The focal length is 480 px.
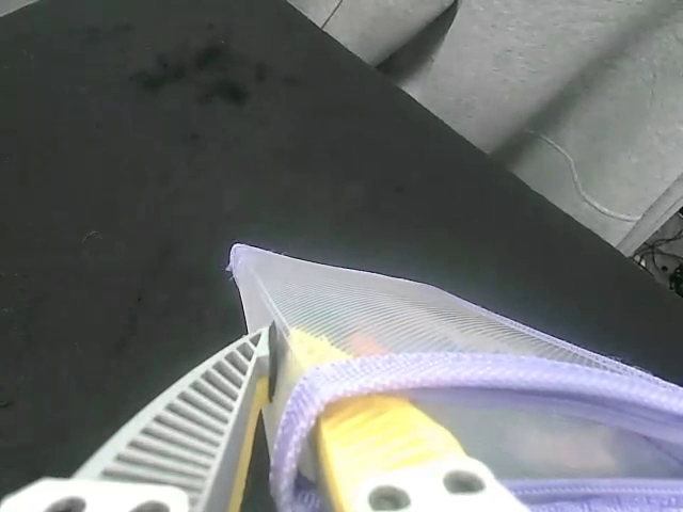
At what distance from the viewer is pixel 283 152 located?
1.164 ft

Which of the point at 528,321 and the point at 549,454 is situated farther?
the point at 528,321

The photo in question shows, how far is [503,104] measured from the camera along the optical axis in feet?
1.53

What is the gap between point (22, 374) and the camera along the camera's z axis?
0.899 feet

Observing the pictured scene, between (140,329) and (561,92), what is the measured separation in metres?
0.41

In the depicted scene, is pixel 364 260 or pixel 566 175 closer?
pixel 364 260

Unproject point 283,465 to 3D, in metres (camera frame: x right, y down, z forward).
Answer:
(-0.009, 0.045, 0.101)

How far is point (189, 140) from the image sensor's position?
1.131 feet

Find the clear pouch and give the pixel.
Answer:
(427, 314)

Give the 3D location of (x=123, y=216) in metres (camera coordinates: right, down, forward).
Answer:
(-0.134, -0.022, 0.317)

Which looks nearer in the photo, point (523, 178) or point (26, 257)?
point (26, 257)

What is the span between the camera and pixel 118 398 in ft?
0.91

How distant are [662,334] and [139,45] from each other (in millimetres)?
444

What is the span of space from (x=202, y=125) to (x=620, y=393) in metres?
0.31

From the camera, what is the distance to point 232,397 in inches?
3.91

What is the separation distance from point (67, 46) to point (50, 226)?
0.14 meters

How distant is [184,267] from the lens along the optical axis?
312mm

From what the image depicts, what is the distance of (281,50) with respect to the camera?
387 millimetres
